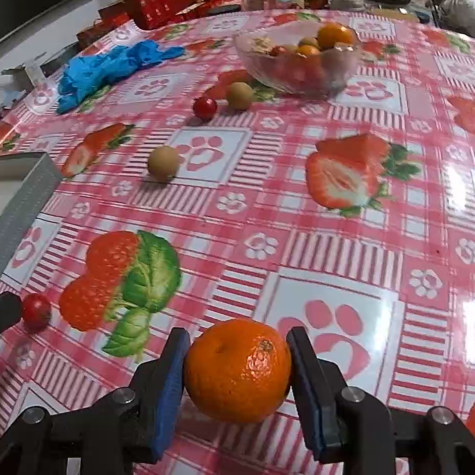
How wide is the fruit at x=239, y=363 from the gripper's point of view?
35mm

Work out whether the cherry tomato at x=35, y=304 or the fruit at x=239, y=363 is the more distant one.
the cherry tomato

